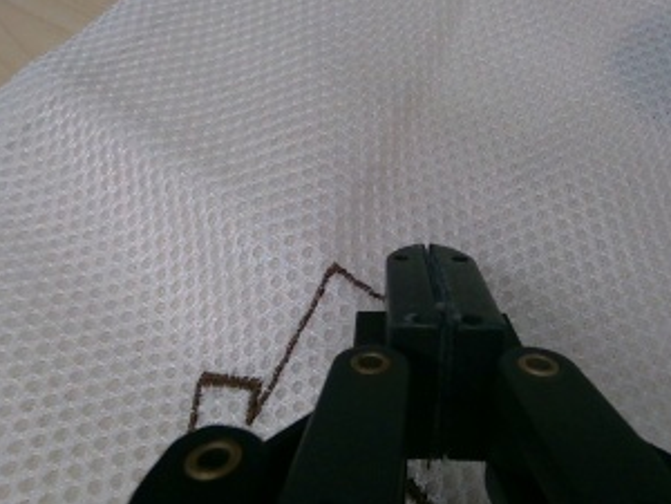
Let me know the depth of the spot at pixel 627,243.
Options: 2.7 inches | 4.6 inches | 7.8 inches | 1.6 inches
4.6 inches
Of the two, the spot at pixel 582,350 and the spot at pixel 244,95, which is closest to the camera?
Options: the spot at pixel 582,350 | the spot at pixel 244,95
the spot at pixel 582,350
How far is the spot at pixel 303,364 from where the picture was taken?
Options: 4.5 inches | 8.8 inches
4.5 inches
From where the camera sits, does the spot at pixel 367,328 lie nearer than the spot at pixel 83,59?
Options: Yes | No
Yes
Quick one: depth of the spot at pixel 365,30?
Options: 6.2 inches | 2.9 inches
6.2 inches
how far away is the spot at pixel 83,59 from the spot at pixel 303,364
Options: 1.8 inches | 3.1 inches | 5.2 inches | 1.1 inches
5.2 inches
